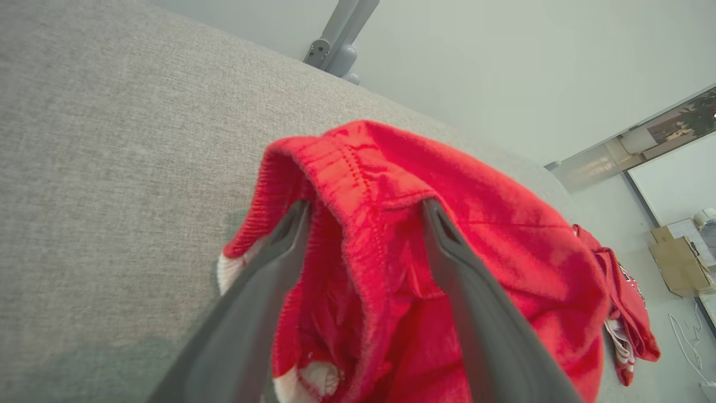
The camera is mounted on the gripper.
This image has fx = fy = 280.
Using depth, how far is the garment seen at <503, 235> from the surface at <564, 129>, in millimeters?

1009 mm

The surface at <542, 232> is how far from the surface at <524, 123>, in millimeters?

885 mm

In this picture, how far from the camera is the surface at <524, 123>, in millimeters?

827 mm

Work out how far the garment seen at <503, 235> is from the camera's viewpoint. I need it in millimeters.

102 mm

